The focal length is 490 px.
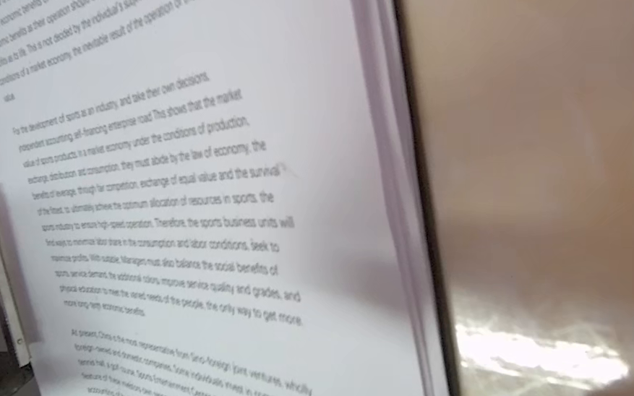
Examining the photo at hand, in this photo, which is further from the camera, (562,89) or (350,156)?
(350,156)

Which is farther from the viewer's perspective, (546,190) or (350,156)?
(350,156)

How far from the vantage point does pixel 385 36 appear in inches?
3.77

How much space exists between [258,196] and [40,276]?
159 millimetres

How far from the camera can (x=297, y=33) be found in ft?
0.358

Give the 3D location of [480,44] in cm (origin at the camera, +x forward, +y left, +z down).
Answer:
(8.7, -3.1, -2.7)

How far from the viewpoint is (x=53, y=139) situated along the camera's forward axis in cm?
20.1

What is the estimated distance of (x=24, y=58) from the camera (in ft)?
0.657

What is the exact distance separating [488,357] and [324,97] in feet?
0.210

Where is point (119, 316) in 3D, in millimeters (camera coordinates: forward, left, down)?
(203, 75, 43)

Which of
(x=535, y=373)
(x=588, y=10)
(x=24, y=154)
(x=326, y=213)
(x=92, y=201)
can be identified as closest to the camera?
(x=588, y=10)

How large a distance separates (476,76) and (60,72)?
6.14 inches

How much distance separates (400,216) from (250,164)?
46mm

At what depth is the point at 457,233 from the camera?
0.100 meters

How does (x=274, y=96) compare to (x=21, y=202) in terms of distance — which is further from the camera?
(x=21, y=202)

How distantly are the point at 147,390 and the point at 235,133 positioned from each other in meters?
0.120

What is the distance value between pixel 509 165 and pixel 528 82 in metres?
0.015

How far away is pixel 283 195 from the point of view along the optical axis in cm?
12.6

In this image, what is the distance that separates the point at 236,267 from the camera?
14.6 centimetres

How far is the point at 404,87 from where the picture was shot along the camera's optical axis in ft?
0.326

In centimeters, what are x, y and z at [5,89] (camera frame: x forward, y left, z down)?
(21.8, 12.8, -4.3)

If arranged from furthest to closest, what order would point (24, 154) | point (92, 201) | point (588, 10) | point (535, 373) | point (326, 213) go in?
point (24, 154) → point (92, 201) → point (326, 213) → point (535, 373) → point (588, 10)

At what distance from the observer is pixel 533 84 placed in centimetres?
8.3
